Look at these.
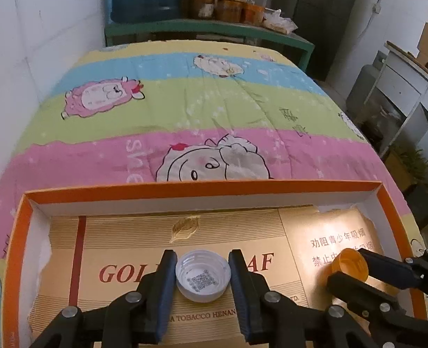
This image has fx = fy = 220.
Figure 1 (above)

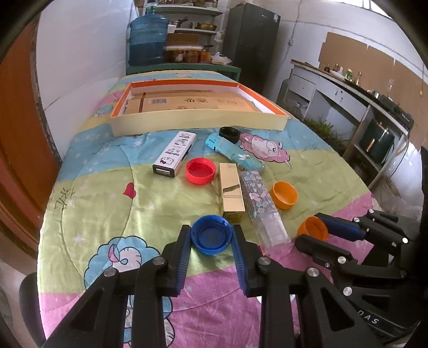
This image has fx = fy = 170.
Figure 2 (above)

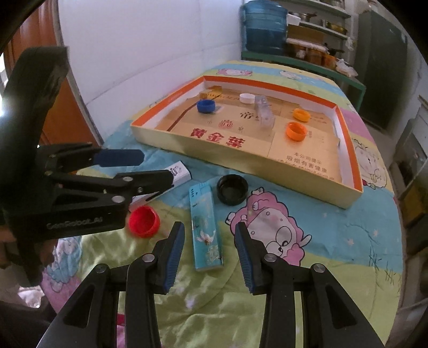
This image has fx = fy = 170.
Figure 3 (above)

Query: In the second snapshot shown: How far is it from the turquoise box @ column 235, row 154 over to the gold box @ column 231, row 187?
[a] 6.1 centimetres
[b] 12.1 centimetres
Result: a
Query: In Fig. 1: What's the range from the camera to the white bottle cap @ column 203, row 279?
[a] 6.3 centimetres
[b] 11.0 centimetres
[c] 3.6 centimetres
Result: b
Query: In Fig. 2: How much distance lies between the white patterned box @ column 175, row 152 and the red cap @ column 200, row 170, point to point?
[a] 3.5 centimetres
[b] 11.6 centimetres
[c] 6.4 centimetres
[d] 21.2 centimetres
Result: a
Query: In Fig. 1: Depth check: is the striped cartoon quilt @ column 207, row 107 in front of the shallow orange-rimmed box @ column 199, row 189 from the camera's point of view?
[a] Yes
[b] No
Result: b
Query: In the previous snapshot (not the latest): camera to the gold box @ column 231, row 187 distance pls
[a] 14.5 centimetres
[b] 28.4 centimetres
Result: a
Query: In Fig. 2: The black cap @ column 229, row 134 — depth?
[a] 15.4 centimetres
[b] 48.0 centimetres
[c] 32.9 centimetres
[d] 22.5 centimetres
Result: d
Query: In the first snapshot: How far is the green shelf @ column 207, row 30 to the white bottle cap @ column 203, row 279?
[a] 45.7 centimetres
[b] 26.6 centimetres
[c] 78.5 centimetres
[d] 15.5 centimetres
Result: c
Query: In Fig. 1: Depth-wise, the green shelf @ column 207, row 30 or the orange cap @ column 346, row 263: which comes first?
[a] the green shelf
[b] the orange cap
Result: b
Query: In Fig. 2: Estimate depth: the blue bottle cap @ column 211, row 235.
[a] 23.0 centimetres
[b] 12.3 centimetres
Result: b
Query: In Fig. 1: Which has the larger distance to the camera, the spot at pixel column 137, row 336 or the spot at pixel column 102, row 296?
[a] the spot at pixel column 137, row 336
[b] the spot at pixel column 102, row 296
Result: b
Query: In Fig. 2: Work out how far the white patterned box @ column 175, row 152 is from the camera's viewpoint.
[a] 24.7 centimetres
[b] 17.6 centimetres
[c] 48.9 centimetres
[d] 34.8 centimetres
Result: b
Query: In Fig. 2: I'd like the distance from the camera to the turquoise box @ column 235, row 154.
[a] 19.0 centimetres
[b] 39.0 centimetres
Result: a
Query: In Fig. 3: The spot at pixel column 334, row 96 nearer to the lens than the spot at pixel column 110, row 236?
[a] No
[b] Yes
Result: a
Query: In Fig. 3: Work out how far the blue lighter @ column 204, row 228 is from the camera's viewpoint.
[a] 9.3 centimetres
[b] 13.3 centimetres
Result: b
